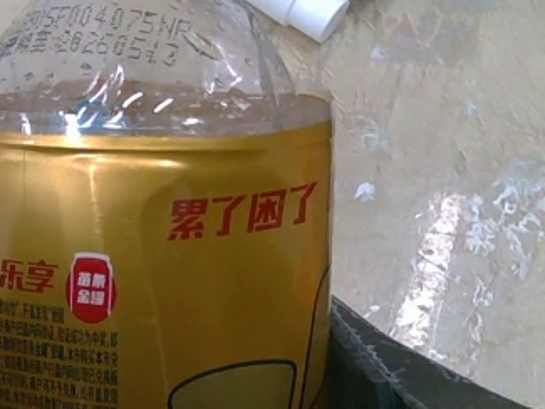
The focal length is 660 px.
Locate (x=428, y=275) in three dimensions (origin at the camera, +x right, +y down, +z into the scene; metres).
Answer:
(0.070, 0.032, 0.311)

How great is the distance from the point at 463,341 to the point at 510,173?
3.37 inches

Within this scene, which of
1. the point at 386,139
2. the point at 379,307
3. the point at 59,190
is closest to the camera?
the point at 59,190

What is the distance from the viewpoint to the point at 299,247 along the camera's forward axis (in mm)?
96

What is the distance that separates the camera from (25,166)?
0.082 meters

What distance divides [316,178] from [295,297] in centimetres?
1.8

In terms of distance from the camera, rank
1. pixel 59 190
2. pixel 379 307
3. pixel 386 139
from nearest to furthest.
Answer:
pixel 59 190 < pixel 379 307 < pixel 386 139

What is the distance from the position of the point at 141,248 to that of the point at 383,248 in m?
0.240

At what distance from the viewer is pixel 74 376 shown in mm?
86

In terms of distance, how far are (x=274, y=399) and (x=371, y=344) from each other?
0.067 ft

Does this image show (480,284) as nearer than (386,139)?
Yes

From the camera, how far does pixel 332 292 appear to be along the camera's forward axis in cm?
30.5

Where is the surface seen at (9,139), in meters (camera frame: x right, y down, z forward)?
(-0.035, -0.008, 0.082)

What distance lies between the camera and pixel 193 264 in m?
0.086

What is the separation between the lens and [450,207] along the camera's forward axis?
1.058 ft

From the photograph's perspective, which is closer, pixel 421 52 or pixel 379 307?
pixel 379 307

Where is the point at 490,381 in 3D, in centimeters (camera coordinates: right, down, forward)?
(9.3, 7.6, 29.8)

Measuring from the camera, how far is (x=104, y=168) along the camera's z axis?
8.1 cm

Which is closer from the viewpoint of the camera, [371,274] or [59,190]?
[59,190]

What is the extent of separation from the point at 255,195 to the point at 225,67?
19mm

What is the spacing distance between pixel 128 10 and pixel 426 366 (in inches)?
2.66

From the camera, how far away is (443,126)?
336 millimetres

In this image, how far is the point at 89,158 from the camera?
8.0 centimetres
